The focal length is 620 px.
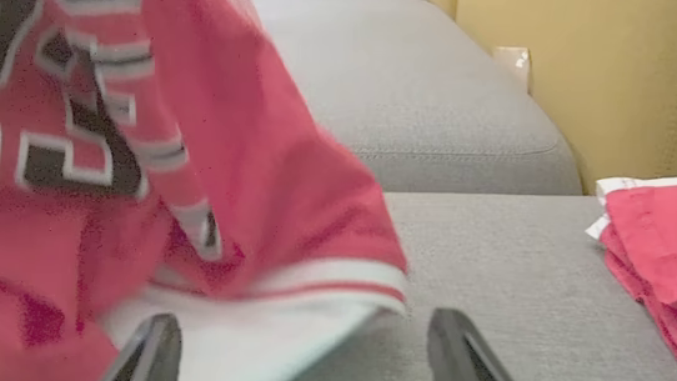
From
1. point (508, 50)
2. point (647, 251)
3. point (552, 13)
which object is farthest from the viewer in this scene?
point (508, 50)

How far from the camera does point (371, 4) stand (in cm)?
140.9

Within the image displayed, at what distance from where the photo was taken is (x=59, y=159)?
0.19 meters

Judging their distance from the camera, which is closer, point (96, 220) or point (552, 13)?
point (96, 220)

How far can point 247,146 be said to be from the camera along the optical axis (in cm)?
23.3

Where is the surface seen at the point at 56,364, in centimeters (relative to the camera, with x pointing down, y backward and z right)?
(5.7, -19.3, -9.4)

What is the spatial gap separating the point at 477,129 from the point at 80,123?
1.741 ft

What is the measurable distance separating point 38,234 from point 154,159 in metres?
0.05

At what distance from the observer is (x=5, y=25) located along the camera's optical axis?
0.18 metres

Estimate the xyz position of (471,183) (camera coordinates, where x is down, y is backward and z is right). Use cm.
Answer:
(-0.6, -63.9, 13.3)

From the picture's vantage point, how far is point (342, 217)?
0.25m

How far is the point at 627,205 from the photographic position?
1.111 ft

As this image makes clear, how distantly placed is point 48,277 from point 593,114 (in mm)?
629

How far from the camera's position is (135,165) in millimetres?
203

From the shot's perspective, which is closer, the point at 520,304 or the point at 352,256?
the point at 352,256

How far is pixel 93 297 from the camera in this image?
216 millimetres

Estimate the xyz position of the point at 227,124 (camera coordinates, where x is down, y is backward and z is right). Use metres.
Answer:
(-0.024, -0.232, -0.041)

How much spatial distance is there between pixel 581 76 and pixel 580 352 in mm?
545

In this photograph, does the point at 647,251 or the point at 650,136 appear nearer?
the point at 647,251

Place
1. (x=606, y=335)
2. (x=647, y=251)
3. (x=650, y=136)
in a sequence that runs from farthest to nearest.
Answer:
(x=650, y=136) > (x=647, y=251) > (x=606, y=335)

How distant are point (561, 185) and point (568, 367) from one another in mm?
444

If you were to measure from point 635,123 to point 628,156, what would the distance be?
0.03 meters

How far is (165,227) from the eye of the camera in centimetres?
22.8
